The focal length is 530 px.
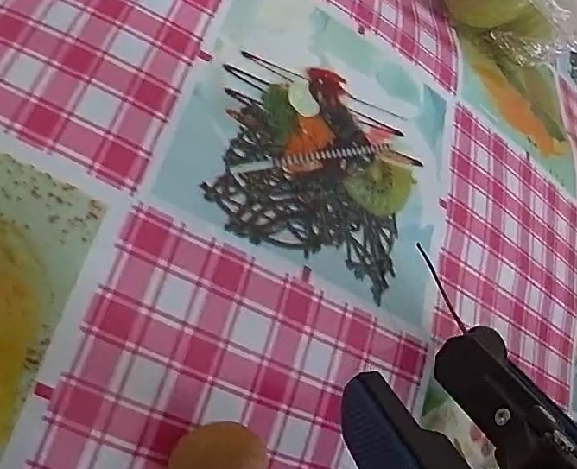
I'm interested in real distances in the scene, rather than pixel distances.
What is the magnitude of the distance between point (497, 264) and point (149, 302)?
0.16 meters

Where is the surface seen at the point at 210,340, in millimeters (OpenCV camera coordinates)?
(-22, 31, 150)

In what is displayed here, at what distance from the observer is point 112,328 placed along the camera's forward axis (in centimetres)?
13.5

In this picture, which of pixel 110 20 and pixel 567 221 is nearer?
pixel 110 20

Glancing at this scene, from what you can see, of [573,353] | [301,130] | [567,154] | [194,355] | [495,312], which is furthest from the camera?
[567,154]

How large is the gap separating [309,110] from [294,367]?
0.306ft

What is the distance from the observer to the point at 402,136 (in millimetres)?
220

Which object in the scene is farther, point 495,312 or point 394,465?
point 495,312

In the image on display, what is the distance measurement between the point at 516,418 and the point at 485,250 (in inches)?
4.07

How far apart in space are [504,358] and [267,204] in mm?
101

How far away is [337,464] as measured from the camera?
0.531 feet

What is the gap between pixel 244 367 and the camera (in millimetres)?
153

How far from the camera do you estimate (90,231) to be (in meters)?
0.14

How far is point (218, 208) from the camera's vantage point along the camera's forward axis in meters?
0.16

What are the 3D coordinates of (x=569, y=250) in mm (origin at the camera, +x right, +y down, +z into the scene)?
(166, 9, 278)

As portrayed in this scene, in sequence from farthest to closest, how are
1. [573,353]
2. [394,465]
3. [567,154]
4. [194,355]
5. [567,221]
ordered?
[567,154], [567,221], [573,353], [194,355], [394,465]

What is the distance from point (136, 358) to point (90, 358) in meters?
0.01

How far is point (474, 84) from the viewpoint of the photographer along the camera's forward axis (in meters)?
0.26

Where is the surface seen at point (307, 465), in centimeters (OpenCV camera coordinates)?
(0.9, 7.2, 15.6)

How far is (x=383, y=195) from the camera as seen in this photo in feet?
0.67

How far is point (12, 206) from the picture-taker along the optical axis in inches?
5.05

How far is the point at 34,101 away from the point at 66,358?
0.08 meters
